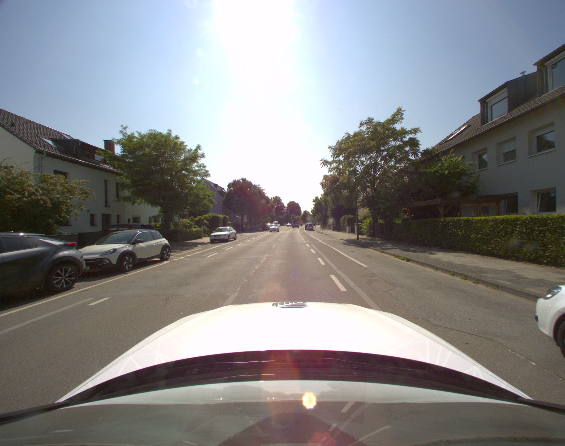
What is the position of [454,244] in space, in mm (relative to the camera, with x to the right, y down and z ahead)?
(7683, 1010, 9666)

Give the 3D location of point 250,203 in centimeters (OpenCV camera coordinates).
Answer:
(-842, -432, 4925)

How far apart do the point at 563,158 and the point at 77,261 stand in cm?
1890

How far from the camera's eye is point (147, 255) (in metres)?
8.68

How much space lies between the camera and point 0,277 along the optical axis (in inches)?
166

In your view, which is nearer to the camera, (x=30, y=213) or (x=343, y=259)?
(x=343, y=259)

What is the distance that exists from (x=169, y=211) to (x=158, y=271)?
15353 millimetres

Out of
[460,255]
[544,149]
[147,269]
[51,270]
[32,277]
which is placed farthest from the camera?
[544,149]

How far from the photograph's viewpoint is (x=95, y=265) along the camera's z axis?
6.81 metres

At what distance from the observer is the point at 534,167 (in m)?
10.6

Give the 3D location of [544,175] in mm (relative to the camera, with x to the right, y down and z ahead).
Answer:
(12411, -2209, 10152)

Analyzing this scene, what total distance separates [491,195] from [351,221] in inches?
622

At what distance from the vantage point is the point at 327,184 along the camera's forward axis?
18.9 metres

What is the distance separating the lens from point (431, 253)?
30.3 ft

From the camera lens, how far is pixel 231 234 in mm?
20557

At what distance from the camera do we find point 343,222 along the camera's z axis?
106 ft

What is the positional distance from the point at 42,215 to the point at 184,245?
785cm

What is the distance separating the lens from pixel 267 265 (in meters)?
7.50

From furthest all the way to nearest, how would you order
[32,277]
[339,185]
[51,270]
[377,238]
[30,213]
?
1. [377,238]
2. [339,185]
3. [30,213]
4. [51,270]
5. [32,277]

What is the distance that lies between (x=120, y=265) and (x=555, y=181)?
18.6 m

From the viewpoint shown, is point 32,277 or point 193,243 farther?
point 193,243

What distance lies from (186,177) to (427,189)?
20.5 metres

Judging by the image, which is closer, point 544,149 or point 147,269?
point 147,269
